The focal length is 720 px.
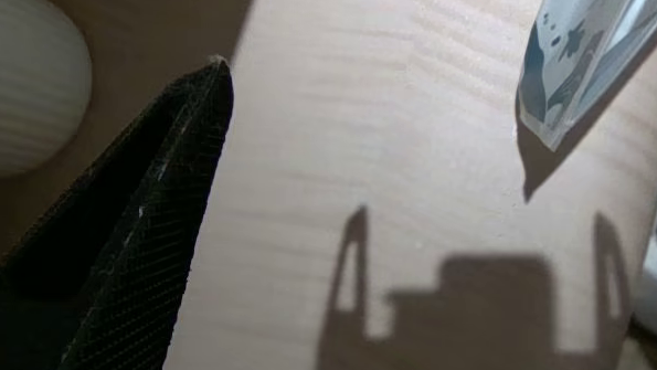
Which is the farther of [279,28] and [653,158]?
[279,28]

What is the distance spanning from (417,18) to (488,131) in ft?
0.211

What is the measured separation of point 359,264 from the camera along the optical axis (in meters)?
0.334

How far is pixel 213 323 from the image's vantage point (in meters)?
0.345

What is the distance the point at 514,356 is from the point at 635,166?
10.2 cm

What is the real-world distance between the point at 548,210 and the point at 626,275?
0.047 m

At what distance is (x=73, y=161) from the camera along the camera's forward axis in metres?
0.362

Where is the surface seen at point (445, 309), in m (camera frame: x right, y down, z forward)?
(0.053, 0.056, 0.325)

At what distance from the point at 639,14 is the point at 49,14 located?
257 millimetres

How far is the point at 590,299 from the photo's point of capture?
1.032ft

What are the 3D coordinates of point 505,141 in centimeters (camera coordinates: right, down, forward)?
(8.2, -2.0, 32.4)

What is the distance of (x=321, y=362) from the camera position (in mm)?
334

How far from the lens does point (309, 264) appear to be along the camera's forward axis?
339 millimetres

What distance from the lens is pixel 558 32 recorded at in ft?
0.856

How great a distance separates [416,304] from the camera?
0.328m

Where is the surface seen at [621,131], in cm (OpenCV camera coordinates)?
(13.5, -2.4, 31.5)

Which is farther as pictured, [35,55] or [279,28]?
[279,28]

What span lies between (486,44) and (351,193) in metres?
0.094

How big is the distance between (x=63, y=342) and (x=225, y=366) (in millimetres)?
274

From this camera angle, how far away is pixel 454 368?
1.060 ft
